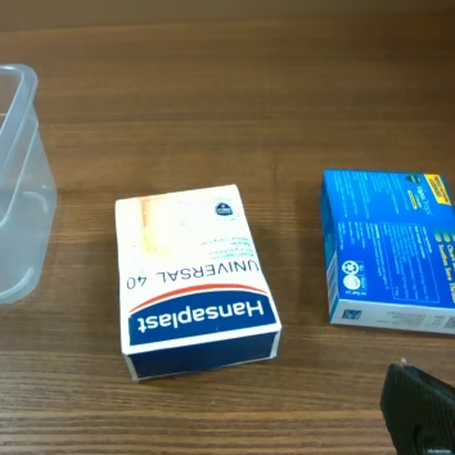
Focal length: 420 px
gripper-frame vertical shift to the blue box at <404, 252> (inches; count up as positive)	-1.6
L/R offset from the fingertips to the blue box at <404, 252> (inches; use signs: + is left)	-4.7
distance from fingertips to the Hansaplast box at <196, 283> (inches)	4.9
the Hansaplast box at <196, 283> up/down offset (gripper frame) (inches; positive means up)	-1.8
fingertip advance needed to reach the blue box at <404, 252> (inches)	5.6
